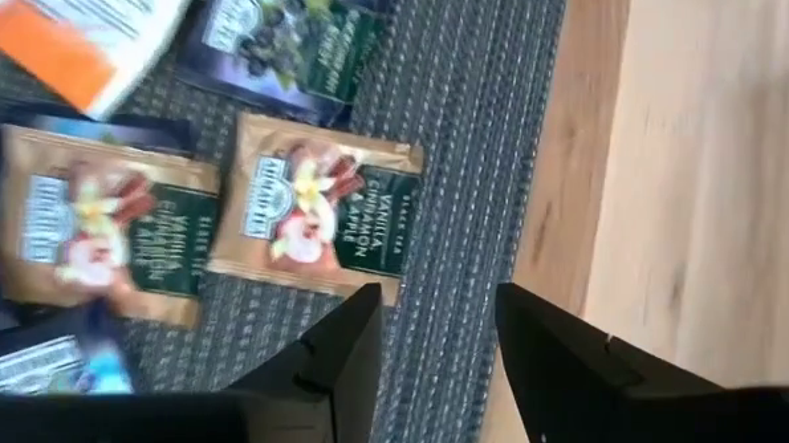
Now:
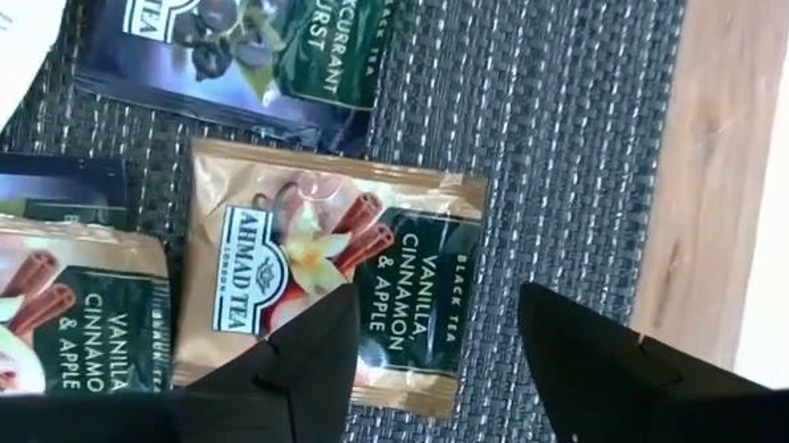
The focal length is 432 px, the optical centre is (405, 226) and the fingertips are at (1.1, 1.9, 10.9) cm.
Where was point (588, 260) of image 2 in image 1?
[489, 211]
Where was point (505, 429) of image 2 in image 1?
[430, 323]
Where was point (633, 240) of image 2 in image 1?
[519, 200]
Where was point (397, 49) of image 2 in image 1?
[373, 69]
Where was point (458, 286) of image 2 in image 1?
[403, 216]
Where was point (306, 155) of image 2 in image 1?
[311, 128]
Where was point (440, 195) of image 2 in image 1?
[395, 158]
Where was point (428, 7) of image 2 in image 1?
[395, 45]
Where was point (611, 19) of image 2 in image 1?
[509, 62]
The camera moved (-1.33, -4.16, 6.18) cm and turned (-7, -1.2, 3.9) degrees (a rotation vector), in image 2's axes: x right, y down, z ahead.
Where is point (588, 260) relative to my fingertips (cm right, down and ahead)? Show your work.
Same point in image 1: (489, 211)
Lens distortion: small
Corrected for the turn = (489, 211) rotated by (7, 1.2, -3.9) degrees = (497, 151)
Parallax in y = 151 - 260 = -109 px
Pixels from centre = 151 - 226 = -75 px
Depth = (focal length * move down - pixels from centre * move ahead) / parallax = (432 * (-4.16) - (-75) * 6.18) / (-109) = (-1797.12 - (-463.5)) / (-109) = -1333.62 / (-109) = 12.2 cm
Right of the camera = (x - centre x) * depth / focal length = (588 - 405) * 12.2 / 432 = 5.2 cm
Down from the camera = (y - centre y) * depth / focal length = (260 - 226) * 12.2 / 432 = 1.0 cm
From the fingertips = (right, down, depth) - fingertips = (5.2, 1.0, 12.2) - (1.1, 1.9, 10.9) = (4.1, -0.9, 1.3) cm
Between the fingers? no
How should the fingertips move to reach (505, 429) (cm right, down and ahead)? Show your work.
Same point in image 1: (430, 323)
Lens distortion: small
Corrected for the turn = (430, 323) rotated by (7, 1.2, -3.9) degrees = (443, 267)
Parallax in y = 267 - 429 = -162 px
Pixels from centre = 267 - 226 = 41 px
Depth = (focal length * move down - pixels from centre * move ahead) / parallax = (432 * (-4.16) - 41 * 6.18) / (-162) = (-1797.12 - 253.38) / (-162) = -2050.5 / (-162) = 12.7 cm
Right of the camera = (x - centre x) * depth / focal length = (505 - 405) * 12.7 / 432 = 2.9 cm
Down from the camera = (y - centre y) * depth / focal length = (429 - 226) * 12.7 / 432 = 6.0 cm
From the fingertips = (right, down, depth) - fingertips = (2.9, 6.0, 12.7) - (1.1, 1.9, 10.9) = (1.8, 4.1, 1.8) cm
Between the fingers? no
